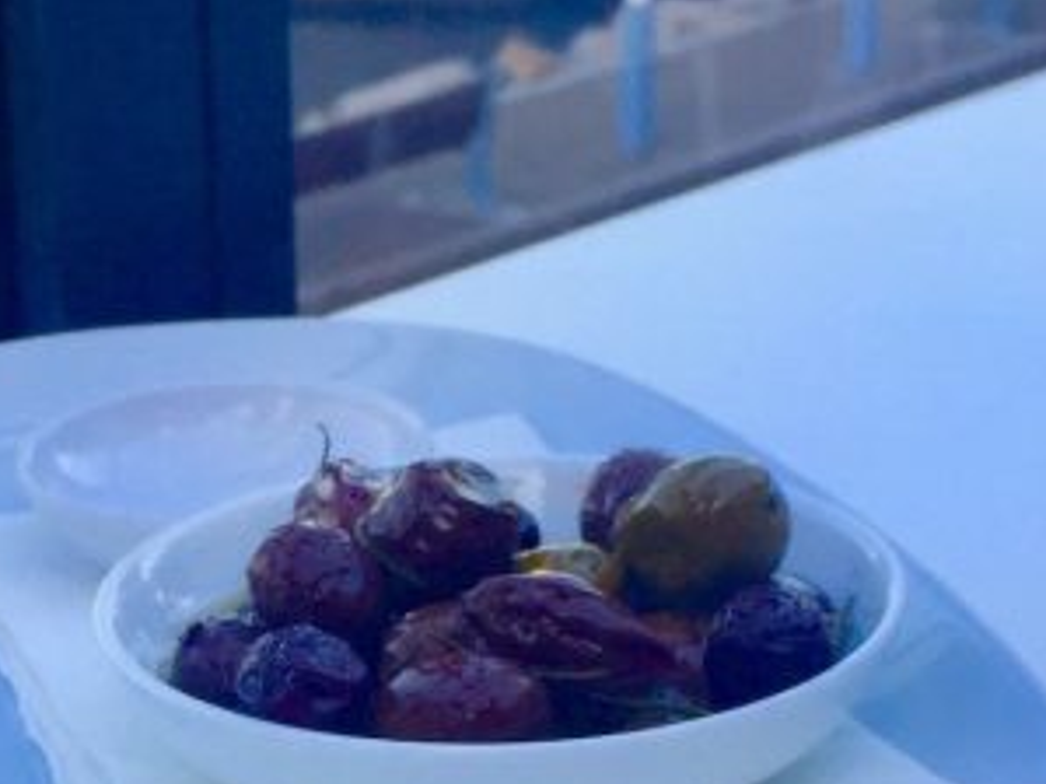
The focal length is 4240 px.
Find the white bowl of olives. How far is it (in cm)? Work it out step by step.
Location: (502, 638)
Opposite edges: (110, 656), (897, 624)
Apparent size = √((897 - 110)² + (656 - 624)²) = 788 px
Actual size ≈ 11.9 cm
Distance = focal length × actual size / apparent size = 4240 × 11.9 / 788 = 64.0 cm
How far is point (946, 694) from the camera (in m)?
0.657
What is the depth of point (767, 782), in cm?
64.3
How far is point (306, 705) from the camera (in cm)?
63.7
